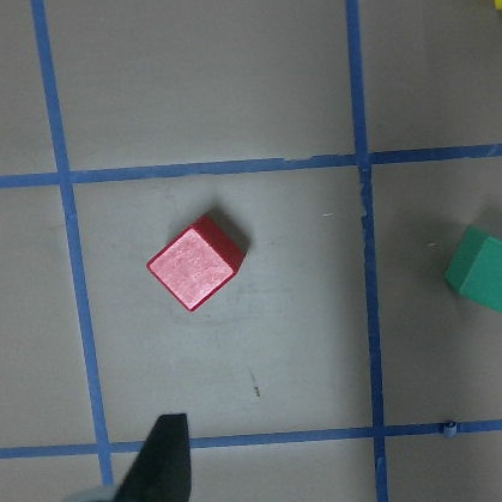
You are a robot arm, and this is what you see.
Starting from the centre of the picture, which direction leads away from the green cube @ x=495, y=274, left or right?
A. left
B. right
A.
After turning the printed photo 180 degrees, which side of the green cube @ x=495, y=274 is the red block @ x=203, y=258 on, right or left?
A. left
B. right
B.
